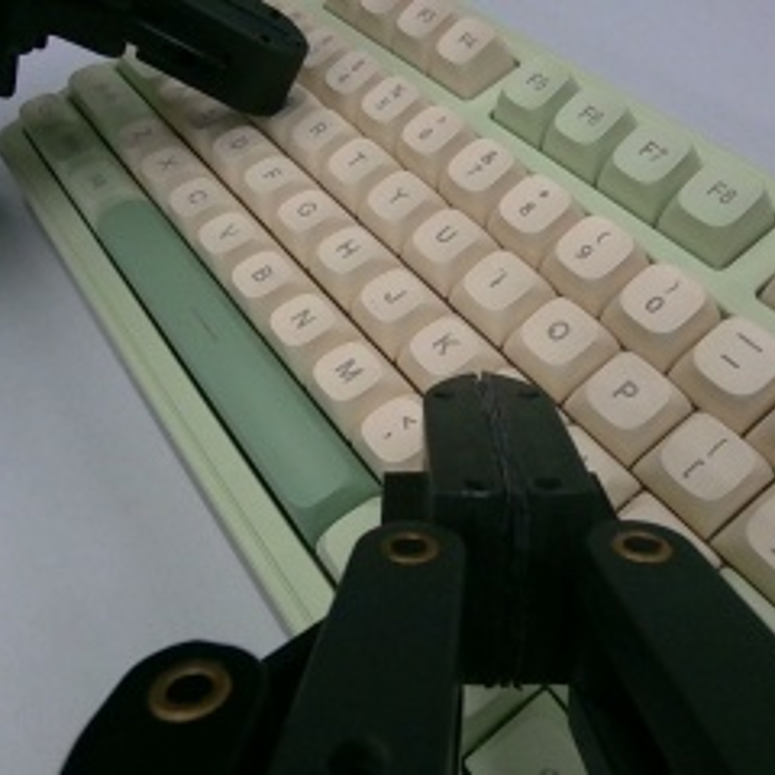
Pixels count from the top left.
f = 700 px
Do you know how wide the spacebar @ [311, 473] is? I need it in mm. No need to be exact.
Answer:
17 mm
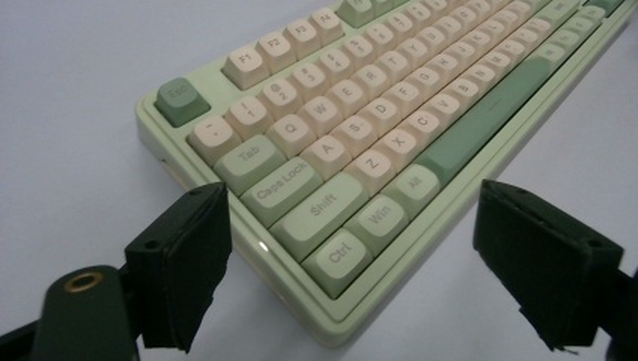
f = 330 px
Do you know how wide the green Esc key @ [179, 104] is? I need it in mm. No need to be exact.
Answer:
18 mm
